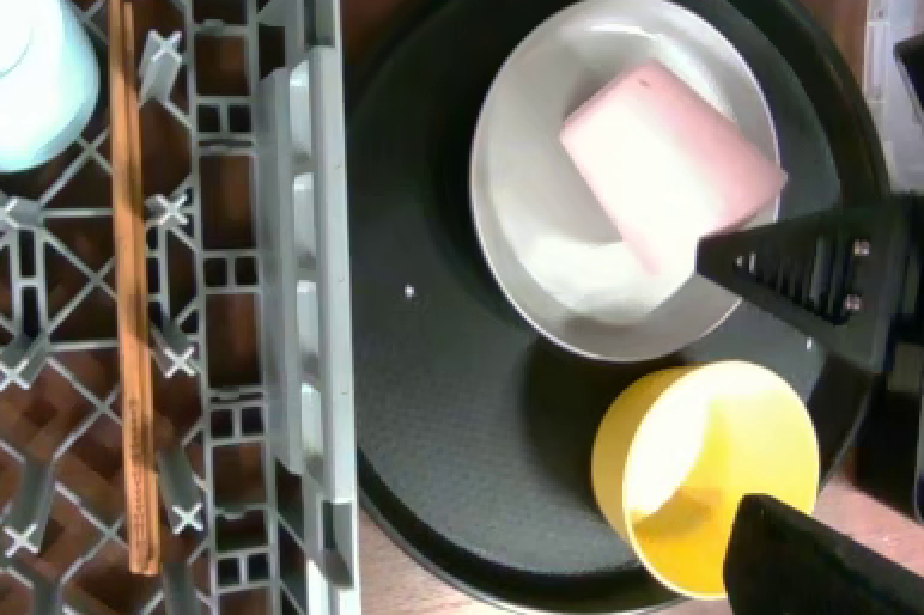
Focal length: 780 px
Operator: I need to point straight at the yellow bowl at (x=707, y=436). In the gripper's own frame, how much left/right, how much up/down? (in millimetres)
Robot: Right: 198 millimetres; down: 206 millimetres.
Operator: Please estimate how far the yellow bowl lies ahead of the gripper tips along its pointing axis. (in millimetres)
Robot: 280 millimetres.
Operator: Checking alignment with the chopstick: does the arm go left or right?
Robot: Left.
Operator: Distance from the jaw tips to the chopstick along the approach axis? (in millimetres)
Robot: 205 millimetres.
